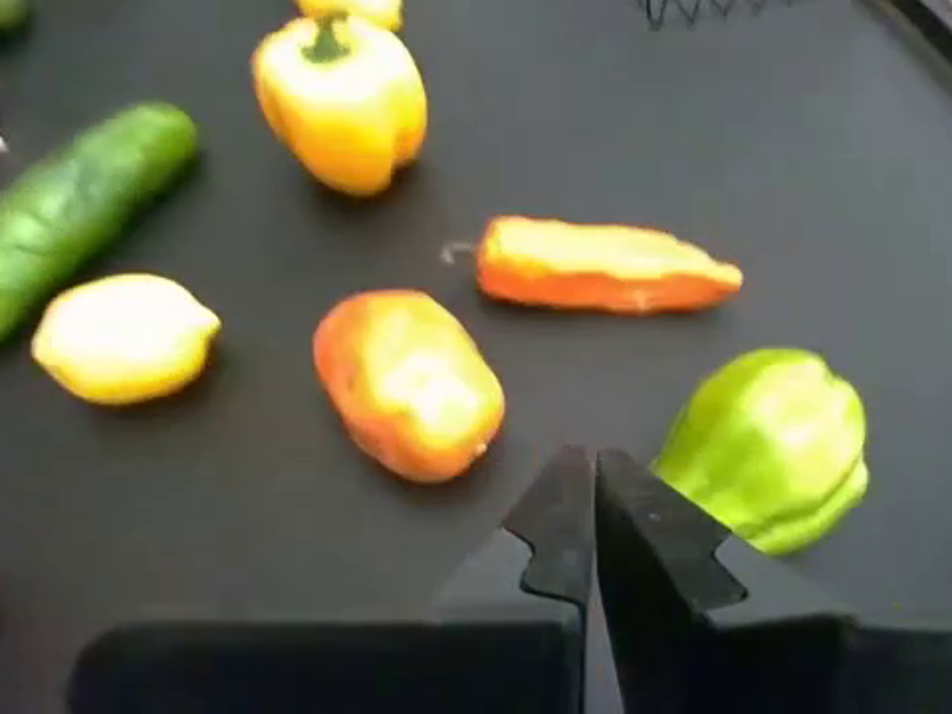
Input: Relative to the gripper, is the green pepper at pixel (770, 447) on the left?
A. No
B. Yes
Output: A. No
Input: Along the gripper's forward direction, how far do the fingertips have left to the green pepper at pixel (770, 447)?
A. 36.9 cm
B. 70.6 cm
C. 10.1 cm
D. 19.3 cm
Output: C. 10.1 cm
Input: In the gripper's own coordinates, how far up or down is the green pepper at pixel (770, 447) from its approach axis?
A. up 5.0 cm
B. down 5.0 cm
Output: B. down 5.0 cm
